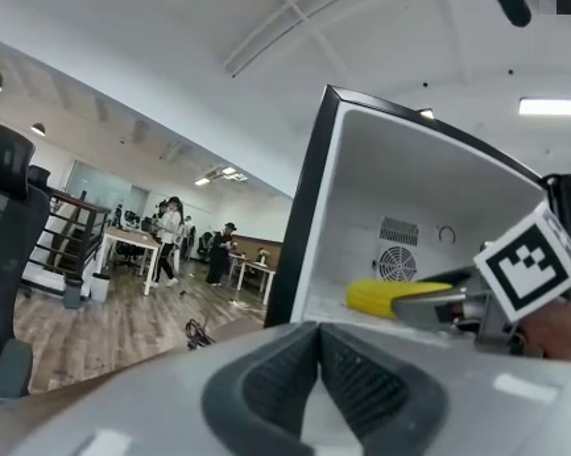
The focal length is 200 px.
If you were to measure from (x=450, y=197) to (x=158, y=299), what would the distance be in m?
3.334

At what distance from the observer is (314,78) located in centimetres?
240.7

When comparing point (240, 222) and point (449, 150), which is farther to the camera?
point (240, 222)

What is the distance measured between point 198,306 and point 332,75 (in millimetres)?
3906

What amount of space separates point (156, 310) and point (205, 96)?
9.476ft

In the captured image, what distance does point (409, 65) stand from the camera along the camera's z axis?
1691 mm

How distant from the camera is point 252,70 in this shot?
7.997 ft

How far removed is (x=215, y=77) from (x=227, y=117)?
25.32 inches

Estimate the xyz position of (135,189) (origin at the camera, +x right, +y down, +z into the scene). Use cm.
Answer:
(-366.1, -90.6, 430.0)

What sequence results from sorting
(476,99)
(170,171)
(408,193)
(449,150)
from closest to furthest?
(449,150) → (408,193) → (476,99) → (170,171)

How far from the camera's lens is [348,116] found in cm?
20.8

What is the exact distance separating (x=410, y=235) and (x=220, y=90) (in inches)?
127.99

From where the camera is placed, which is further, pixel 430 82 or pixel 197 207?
pixel 197 207

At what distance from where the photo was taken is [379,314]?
0.235 metres

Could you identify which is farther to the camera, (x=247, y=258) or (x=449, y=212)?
(x=247, y=258)

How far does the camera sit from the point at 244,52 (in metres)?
2.148

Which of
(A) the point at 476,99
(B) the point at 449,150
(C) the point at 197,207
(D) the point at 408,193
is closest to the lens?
(B) the point at 449,150

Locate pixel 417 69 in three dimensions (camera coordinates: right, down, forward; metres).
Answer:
(1.540, -1.970, 1.687)

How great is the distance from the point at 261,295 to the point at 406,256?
4556mm

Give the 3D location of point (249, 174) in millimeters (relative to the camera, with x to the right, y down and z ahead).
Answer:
(-593, -870, 3204)

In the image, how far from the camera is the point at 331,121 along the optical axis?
199 millimetres

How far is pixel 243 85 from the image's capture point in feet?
9.074

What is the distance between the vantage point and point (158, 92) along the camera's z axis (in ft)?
6.719
